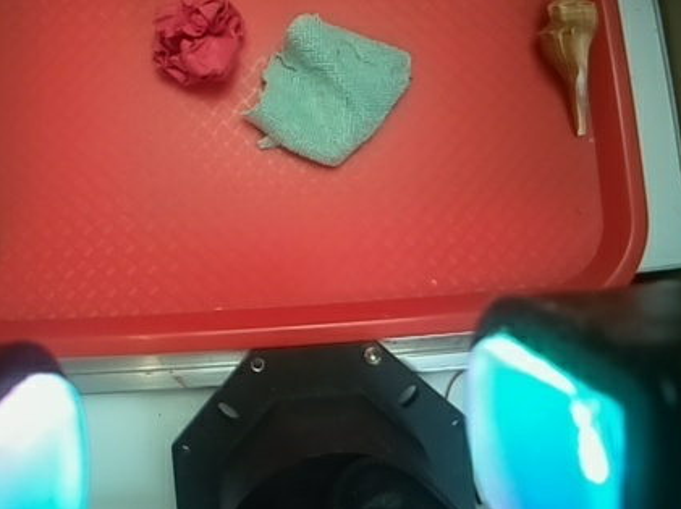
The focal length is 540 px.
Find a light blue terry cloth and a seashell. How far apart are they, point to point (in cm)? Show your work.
Light blue terry cloth: at (329, 89), depth ≈ 29.7 cm
Seashell: at (571, 49), depth ≈ 29.2 cm
Offset across the image ≈ 13.8 cm
Depth offset = 29.7 − 29.2 = 0.5 cm
Total distance = √(offset across the image² + depth offset²) = √(13.8² + 0.5²) = 13.8 cm
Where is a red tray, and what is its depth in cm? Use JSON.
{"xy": [275, 312], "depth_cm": 29.1}
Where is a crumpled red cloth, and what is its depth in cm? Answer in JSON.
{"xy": [198, 39], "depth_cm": 29.0}
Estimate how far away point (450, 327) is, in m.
0.281
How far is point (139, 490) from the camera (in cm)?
29.2
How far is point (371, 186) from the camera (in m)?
0.302
